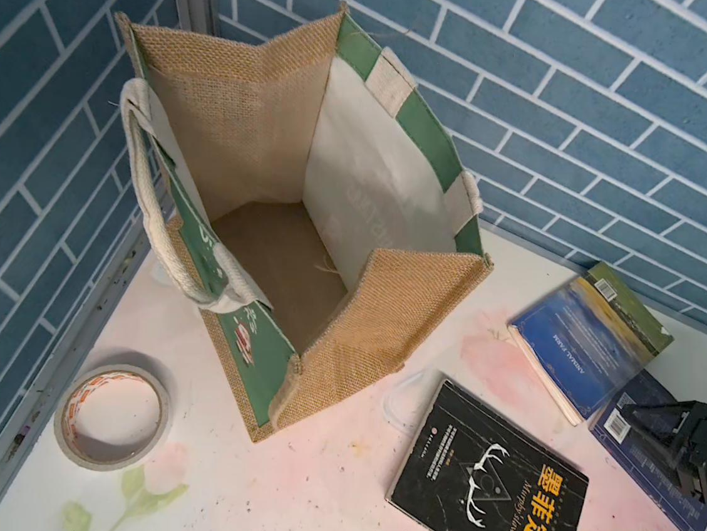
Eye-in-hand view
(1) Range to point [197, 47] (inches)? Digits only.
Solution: 13.1
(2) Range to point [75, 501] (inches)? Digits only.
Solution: 15.0
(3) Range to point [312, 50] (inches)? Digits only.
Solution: 14.9
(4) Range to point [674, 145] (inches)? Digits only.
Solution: 17.1
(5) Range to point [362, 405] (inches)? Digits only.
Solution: 18.2
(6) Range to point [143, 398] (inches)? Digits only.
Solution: 16.8
